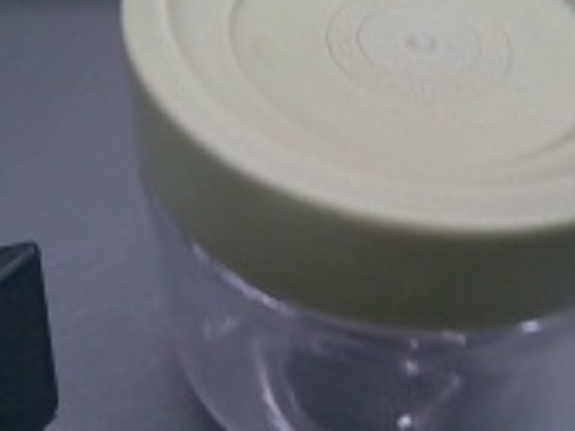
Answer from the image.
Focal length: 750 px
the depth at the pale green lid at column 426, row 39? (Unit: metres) 0.101 metres from the camera.
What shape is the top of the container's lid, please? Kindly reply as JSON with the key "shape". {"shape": "round"}
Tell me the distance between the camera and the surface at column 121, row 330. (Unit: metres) Estimated at 0.162 metres.
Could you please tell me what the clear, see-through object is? A jar with a lid
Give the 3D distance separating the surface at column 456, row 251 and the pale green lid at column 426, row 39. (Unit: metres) It comes to 0.038 metres.
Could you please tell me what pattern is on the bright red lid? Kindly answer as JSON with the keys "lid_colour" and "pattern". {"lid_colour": "pale yellowish green, not bright red", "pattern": "concentric rings"}
